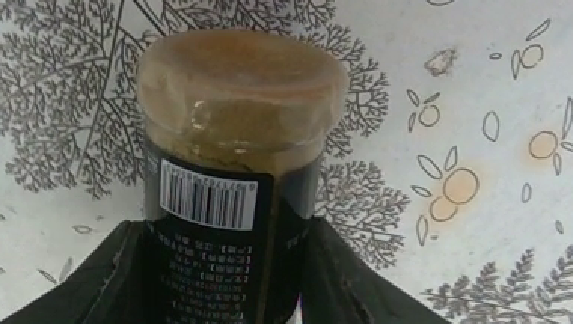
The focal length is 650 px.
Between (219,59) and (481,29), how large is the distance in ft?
0.231

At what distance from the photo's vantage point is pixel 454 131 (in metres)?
0.169

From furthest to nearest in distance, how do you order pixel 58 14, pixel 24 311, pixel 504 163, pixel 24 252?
1. pixel 504 163
2. pixel 24 252
3. pixel 58 14
4. pixel 24 311

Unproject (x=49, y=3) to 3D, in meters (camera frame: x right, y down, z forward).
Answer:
(-0.049, -0.032, 0.129)

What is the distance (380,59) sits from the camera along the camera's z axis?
0.154 meters

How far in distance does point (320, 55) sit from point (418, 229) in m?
0.072

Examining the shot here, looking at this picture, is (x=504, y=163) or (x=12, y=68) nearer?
(x=12, y=68)

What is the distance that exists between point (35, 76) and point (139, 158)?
3.0cm

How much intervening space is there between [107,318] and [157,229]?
0.124ft

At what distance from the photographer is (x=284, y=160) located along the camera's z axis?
116 mm

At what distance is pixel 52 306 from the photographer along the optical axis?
0.289ft

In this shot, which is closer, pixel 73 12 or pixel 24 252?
pixel 73 12

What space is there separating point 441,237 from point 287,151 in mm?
85

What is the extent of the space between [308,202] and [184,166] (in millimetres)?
26

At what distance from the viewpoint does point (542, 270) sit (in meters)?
0.200

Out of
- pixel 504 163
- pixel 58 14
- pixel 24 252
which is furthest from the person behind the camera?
pixel 504 163

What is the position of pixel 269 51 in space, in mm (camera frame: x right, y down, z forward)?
(-4, -21, 126)

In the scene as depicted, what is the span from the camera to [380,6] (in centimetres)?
14.8

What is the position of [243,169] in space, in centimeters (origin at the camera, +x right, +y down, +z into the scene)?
(-0.8, 0.1, 11.4)

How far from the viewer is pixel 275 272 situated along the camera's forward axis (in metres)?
0.127

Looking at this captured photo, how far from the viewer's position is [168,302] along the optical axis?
12.8 centimetres

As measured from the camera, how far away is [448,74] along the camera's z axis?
161 millimetres
